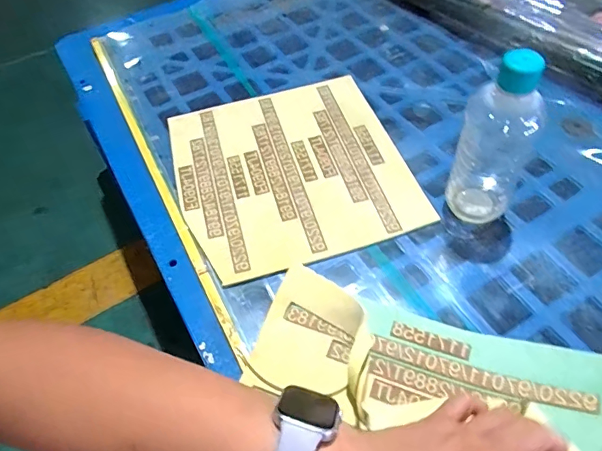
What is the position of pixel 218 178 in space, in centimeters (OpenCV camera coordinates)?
(-9.4, -5.4, 52.3)

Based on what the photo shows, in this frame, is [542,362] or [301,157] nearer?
[542,362]

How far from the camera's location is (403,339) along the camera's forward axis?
400 mm

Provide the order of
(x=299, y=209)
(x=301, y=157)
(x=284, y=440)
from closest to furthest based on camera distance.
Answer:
(x=284, y=440)
(x=299, y=209)
(x=301, y=157)

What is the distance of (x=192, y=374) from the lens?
27.6cm

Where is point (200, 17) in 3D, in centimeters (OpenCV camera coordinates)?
(-16.2, -33.4, 73.8)

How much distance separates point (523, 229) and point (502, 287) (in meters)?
0.071

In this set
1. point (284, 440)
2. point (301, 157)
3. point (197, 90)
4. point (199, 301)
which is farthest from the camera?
point (197, 90)

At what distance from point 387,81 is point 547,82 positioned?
20.0 centimetres

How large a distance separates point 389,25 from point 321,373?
55.2 cm

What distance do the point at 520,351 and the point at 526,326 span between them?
0.117ft

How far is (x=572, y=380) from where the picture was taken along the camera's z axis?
0.353 m

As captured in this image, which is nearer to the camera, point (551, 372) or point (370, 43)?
point (551, 372)

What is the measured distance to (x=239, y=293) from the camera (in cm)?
44.1

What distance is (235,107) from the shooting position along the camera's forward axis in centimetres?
59.9

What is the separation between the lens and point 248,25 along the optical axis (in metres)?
0.722

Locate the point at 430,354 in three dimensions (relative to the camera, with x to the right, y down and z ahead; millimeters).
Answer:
(110, 110, 390)

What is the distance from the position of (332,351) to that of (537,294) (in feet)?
0.650

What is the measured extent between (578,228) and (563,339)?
123mm

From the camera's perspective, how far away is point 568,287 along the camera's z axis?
0.424 m

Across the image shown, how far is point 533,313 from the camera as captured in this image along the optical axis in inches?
16.27

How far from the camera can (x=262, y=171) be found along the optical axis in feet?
1.731

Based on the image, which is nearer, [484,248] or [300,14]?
[484,248]
